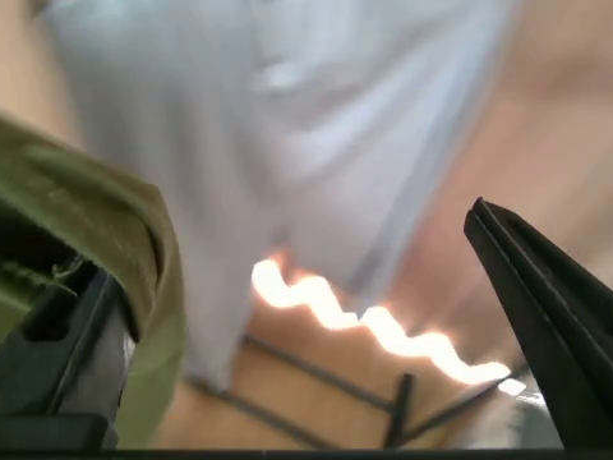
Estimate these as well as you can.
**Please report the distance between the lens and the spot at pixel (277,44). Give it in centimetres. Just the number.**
32.5

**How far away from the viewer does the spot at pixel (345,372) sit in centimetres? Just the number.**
107.4

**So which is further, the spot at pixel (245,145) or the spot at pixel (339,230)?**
spot at pixel (339,230)

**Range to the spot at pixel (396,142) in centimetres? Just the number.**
52.8

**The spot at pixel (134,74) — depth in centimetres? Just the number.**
29.0

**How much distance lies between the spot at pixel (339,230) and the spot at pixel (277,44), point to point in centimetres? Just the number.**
34.2

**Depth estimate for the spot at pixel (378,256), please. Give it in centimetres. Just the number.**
72.6

